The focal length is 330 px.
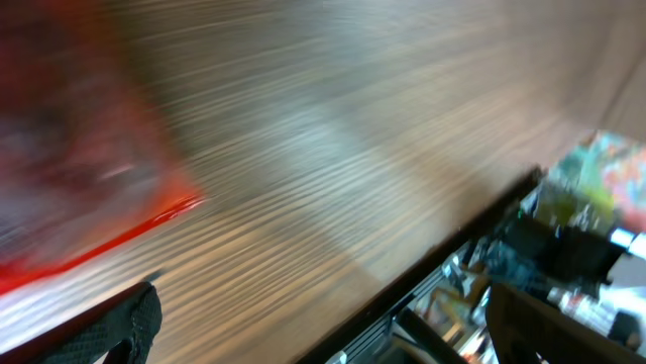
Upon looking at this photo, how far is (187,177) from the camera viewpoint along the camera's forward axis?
0.144 metres

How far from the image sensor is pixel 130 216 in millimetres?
136

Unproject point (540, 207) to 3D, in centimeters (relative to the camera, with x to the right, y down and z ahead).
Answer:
(37.9, 4.4, 56.8)

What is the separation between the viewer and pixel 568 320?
6.9 cm

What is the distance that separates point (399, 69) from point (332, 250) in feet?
0.466

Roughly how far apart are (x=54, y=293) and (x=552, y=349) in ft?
0.558

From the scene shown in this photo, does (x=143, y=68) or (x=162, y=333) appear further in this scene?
(x=162, y=333)

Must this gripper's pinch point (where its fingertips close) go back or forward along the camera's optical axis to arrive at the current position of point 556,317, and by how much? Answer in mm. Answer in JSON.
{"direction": "back", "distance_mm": 26}

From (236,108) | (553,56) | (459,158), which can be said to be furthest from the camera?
(553,56)

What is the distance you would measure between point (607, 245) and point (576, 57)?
0.245 m

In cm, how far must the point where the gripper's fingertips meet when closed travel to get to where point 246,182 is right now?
8.9

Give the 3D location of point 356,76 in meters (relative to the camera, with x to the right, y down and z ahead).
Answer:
(0.018, -0.058, 0.180)

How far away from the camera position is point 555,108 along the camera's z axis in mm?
467

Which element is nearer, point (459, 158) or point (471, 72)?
point (471, 72)

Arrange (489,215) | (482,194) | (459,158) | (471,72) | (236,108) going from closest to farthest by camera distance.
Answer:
1. (236,108)
2. (471,72)
3. (459,158)
4. (482,194)
5. (489,215)

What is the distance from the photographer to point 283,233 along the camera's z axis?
208 mm

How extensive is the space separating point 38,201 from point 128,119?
4.1 centimetres

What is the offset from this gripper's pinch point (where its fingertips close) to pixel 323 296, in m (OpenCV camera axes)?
(0.001, 0.068, 0.196)

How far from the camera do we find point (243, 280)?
207 mm

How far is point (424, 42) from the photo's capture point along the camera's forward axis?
0.202 meters

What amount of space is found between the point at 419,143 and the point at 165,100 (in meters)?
0.196

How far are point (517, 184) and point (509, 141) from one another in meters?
0.180

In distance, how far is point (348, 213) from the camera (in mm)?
248

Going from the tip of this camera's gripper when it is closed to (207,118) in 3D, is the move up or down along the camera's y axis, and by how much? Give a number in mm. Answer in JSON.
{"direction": "up", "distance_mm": 60}

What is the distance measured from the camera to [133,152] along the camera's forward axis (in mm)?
124

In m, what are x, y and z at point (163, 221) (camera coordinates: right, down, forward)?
(-0.073, 0.018, 0.147)

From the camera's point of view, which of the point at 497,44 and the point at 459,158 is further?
the point at 459,158
